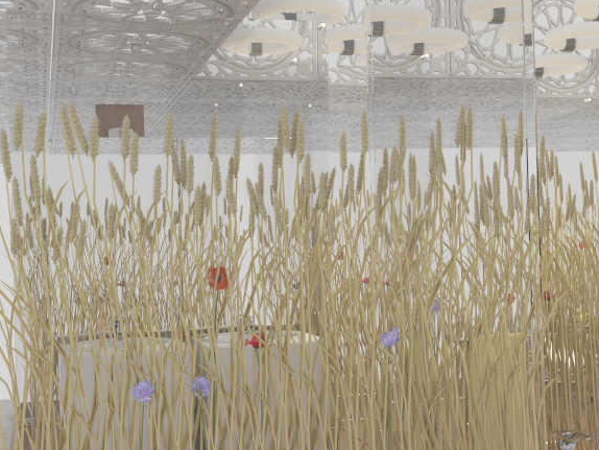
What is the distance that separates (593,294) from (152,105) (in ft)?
8.76

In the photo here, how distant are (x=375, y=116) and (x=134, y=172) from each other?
0.76m

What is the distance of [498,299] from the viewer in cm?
298

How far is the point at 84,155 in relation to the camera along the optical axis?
264cm

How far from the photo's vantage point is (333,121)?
2.84m

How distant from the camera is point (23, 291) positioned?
2.58 meters

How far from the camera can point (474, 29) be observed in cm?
298

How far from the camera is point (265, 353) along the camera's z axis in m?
2.76

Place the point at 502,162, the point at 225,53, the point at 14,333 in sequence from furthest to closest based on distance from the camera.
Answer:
the point at 502,162 > the point at 225,53 > the point at 14,333

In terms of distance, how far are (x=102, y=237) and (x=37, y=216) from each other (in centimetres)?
19

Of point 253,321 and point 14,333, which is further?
point 253,321

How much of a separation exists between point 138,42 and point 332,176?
0.70 meters

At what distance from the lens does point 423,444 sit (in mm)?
2892

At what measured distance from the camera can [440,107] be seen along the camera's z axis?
116 inches

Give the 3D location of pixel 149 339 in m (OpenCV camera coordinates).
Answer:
(-0.43, 0.33, 2.67)

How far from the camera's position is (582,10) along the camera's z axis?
451 centimetres

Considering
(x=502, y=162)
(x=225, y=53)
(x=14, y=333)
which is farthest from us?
(x=502, y=162)

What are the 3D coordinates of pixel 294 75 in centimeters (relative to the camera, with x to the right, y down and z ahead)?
(-1, -45, 281)

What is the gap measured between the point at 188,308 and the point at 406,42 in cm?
107

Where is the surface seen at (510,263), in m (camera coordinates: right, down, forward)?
(0.68, 0.12, 2.99)

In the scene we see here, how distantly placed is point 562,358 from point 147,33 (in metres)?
2.71

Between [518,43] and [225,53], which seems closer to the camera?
[225,53]
